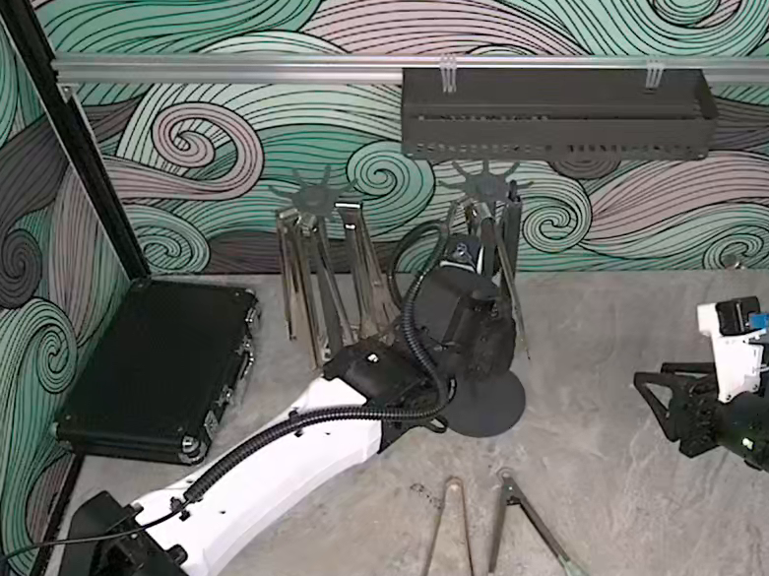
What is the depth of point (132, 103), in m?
1.035
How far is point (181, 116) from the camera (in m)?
1.056
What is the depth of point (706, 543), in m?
0.930
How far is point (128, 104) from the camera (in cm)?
103.4
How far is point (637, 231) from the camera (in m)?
1.222
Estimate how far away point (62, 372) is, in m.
1.041
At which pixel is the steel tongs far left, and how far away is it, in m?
(297, 225), 0.732 m
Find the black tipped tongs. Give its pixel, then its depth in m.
(511, 208), 0.782 m
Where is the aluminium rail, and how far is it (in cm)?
(72, 73), 96.5 cm
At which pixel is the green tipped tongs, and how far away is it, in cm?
(508, 490), 96.4 cm
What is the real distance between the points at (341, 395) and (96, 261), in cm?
78.2
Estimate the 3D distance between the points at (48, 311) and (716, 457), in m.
0.968
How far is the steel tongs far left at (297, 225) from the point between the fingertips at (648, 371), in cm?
39.3
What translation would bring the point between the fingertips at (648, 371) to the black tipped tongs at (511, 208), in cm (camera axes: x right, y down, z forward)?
-14.0, -17.7, 3.6
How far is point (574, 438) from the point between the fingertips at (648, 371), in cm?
29.9
